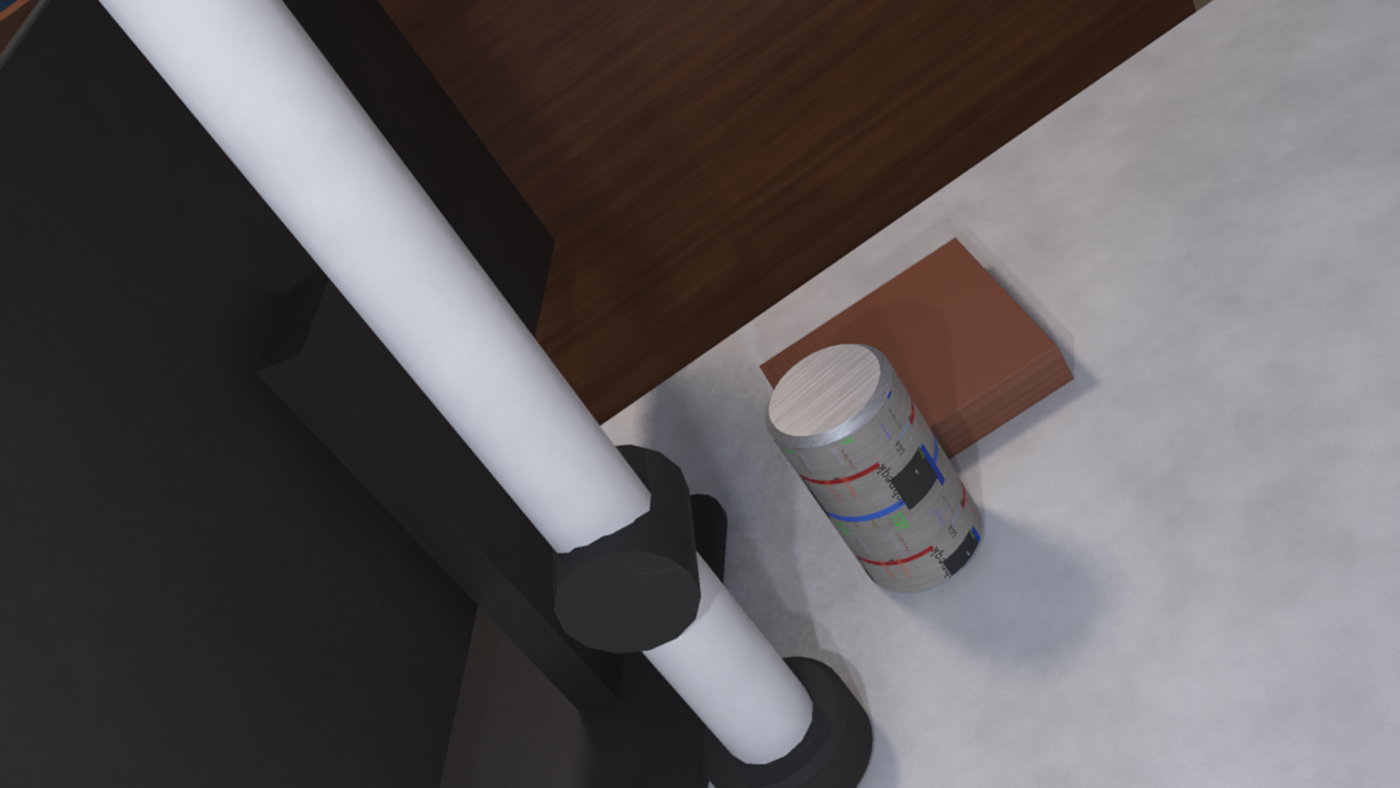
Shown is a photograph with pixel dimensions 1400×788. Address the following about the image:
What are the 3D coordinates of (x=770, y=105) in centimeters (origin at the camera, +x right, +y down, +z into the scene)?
(5.3, -21.5, 118.6)

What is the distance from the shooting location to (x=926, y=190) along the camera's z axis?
1268mm

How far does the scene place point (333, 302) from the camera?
2.356 ft

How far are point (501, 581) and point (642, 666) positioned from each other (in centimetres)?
11.0

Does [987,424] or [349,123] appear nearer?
[349,123]

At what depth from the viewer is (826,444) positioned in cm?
72.9

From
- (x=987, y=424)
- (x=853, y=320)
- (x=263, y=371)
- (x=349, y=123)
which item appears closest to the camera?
(x=349, y=123)

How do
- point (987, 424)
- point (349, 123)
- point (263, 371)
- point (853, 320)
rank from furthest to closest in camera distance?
point (853, 320) > point (987, 424) > point (263, 371) > point (349, 123)

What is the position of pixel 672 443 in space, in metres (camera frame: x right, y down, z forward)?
(-0.017, 0.031, 0.985)

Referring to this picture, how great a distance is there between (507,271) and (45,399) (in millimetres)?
388

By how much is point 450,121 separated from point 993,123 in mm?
500

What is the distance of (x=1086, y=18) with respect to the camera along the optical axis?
1.236 metres

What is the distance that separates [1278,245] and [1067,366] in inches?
5.08

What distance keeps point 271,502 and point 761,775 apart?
251mm

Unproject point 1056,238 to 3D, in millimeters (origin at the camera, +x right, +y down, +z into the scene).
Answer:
(210, -92, 938)

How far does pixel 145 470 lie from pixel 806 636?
0.351 m

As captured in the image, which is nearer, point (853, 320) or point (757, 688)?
point (757, 688)

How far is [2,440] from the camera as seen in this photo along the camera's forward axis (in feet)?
1.823

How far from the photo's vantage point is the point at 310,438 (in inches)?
28.17

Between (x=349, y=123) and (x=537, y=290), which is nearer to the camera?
(x=349, y=123)

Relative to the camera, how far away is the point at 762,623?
0.840 m

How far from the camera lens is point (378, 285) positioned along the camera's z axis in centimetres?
54.7

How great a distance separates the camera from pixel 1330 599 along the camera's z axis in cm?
68.3
